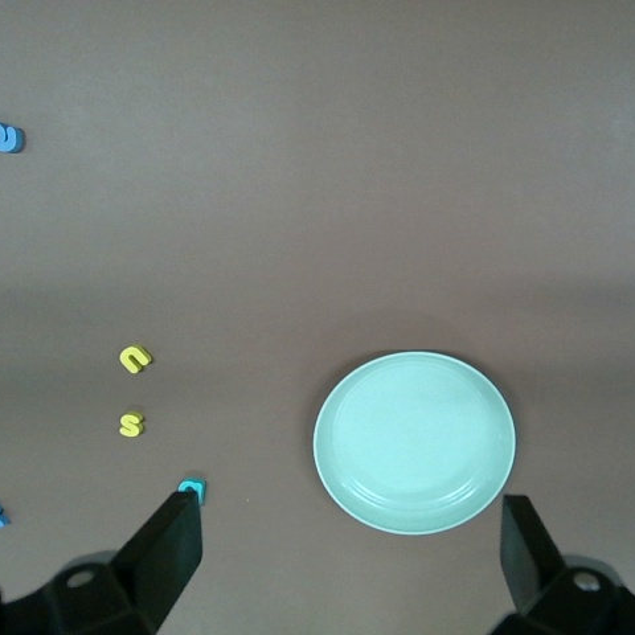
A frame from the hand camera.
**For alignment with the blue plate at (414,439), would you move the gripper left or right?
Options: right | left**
right

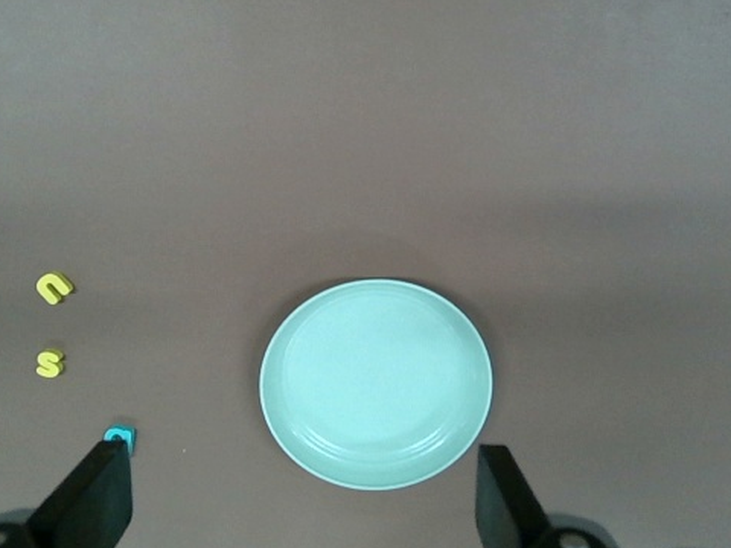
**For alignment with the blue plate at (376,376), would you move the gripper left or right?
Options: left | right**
right

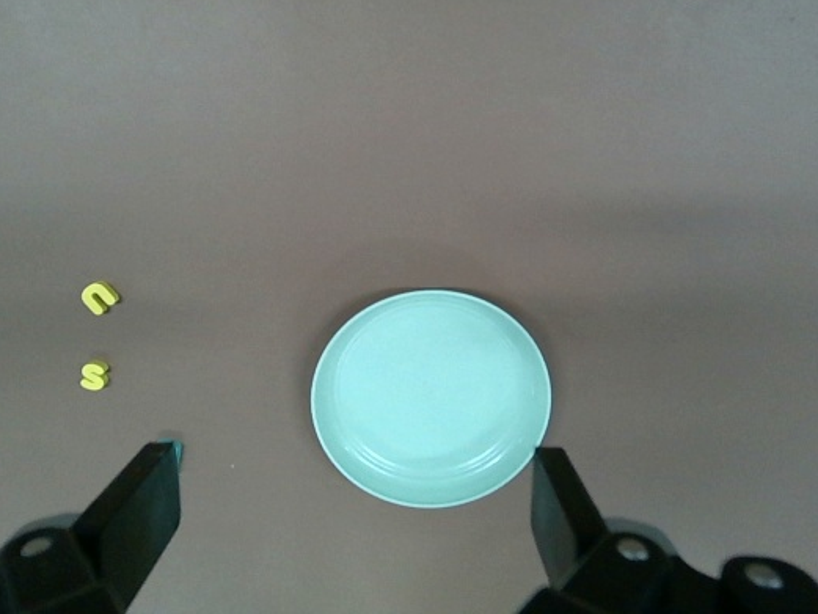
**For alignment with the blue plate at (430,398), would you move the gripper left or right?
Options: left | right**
right

